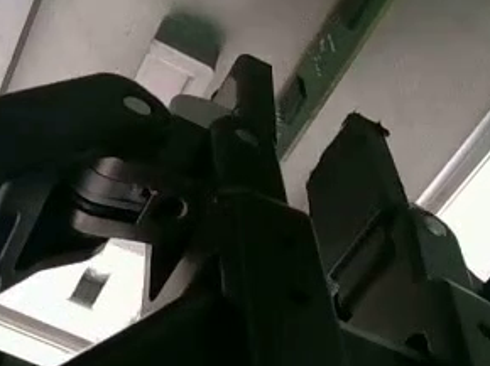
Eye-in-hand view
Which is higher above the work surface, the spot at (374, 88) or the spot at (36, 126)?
The spot at (36, 126).
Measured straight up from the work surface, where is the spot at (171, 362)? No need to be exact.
12cm.
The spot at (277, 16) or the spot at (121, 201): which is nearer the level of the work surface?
The spot at (277, 16).
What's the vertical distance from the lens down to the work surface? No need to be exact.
17cm.
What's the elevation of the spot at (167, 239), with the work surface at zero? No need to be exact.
8cm.
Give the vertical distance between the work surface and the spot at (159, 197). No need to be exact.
8cm.
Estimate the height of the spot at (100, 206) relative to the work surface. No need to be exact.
8cm.
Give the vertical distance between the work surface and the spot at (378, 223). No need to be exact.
7cm.
